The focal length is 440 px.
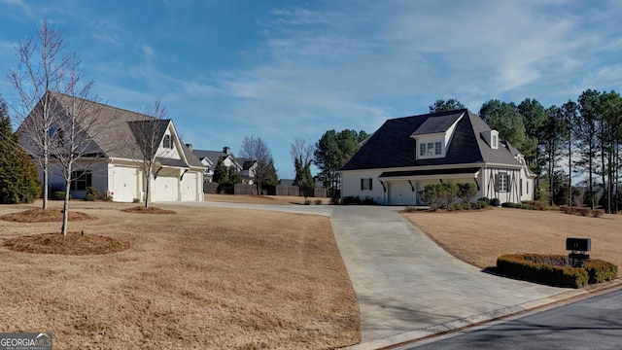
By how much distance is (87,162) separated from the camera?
28938 millimetres

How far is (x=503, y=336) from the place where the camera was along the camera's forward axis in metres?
6.81

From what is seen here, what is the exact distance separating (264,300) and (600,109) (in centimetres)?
5335

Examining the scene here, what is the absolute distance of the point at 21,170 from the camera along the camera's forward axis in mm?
20828

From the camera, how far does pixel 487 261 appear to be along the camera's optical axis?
1409cm

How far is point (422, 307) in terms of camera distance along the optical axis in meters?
8.53

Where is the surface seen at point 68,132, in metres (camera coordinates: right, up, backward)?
(-6.58, 1.15, -12.01)

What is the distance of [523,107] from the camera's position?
71250 millimetres

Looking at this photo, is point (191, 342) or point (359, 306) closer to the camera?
point (191, 342)

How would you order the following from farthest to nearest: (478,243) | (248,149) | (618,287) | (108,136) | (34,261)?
(248,149) > (108,136) > (478,243) > (618,287) > (34,261)

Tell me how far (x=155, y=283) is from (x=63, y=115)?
24.8ft

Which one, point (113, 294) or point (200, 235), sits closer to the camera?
point (113, 294)

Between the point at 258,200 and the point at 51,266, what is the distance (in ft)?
131

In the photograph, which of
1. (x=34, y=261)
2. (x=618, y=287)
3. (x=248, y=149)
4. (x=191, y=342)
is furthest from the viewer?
(x=248, y=149)

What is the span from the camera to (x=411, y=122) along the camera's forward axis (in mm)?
43531

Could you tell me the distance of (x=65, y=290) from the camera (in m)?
6.71

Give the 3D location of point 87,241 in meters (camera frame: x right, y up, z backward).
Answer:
(-4.96, -1.48, -9.83)

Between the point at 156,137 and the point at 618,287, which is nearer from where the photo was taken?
the point at 618,287

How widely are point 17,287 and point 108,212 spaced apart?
12.2 metres

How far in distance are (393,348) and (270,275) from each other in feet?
12.3

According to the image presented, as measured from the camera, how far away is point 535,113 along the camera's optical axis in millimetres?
68375

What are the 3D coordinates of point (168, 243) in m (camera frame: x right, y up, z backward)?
(-3.64, -1.75, -11.31)

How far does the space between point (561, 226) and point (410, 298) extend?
737 inches
